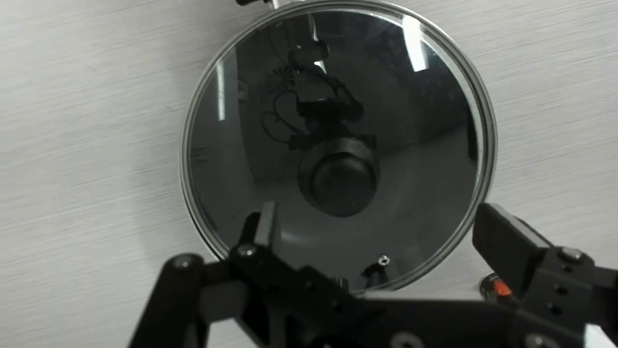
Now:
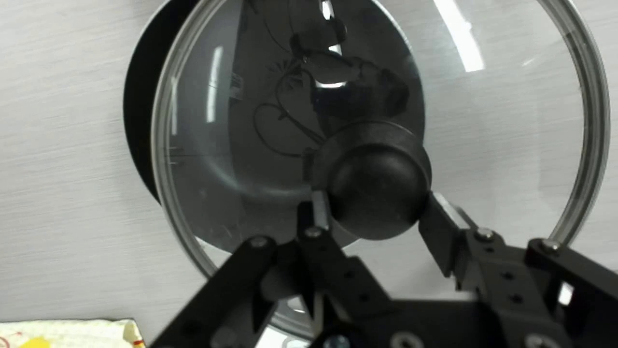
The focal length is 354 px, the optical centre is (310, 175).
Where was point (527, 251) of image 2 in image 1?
on the gripper
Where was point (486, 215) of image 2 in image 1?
hidden
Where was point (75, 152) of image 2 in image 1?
[95, 212]
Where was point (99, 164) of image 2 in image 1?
[122, 222]
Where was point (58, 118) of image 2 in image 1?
[80, 176]
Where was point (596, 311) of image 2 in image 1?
on the gripper
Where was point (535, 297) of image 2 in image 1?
on the gripper
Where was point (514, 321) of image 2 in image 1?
on the gripper
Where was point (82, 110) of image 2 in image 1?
[107, 167]
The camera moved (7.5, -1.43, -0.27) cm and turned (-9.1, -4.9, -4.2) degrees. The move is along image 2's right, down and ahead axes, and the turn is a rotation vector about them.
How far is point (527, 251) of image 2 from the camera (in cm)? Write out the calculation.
Same point in image 1: it moves with the camera, so can't triangulate
Depth by eye ≈ 12.1 cm
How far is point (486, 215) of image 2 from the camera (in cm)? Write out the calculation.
Same point in image 1: hidden, so can't triangulate
Depth by eye ≈ 43.7 cm
